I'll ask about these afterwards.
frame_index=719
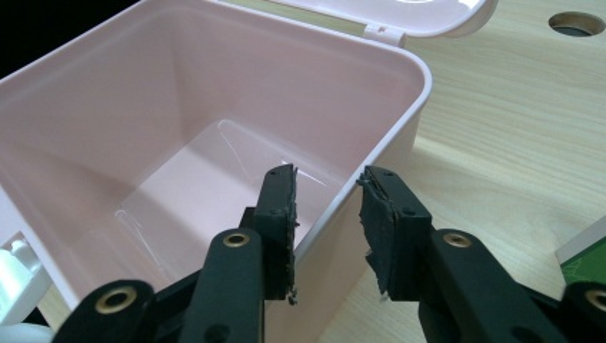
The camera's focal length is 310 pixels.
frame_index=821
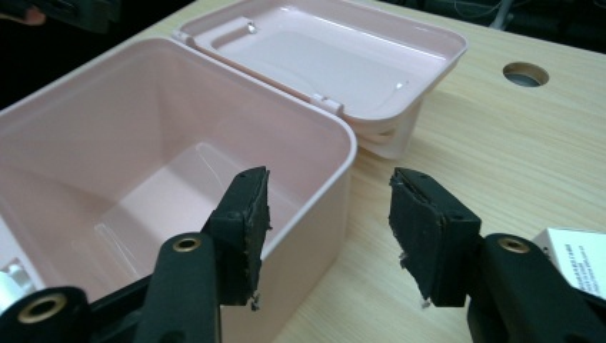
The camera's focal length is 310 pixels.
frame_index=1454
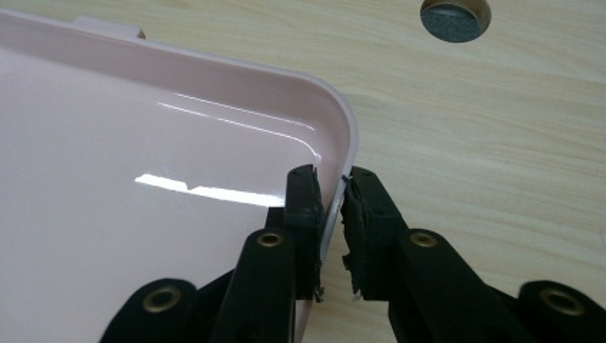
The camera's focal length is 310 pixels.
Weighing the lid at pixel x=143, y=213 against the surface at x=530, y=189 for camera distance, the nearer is the lid at pixel x=143, y=213.
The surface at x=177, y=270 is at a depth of 13.9 cm.
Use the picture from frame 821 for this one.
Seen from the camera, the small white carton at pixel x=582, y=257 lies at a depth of 15.3 cm.
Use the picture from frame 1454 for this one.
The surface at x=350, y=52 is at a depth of 22.9 cm.
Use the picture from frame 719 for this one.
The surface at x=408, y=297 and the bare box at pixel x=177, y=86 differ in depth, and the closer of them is the surface at x=408, y=297.
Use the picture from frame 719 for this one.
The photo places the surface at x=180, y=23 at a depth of 24.4 cm.
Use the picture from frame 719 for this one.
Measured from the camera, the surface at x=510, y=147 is 25.4 cm away.
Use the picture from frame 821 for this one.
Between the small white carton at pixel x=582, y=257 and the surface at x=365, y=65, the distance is 19.8 cm.
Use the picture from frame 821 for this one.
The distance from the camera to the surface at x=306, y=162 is 23.0 cm.
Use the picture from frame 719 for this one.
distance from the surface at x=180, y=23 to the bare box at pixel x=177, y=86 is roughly 5.3 cm
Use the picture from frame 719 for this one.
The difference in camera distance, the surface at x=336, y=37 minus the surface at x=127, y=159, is -9.4 cm.
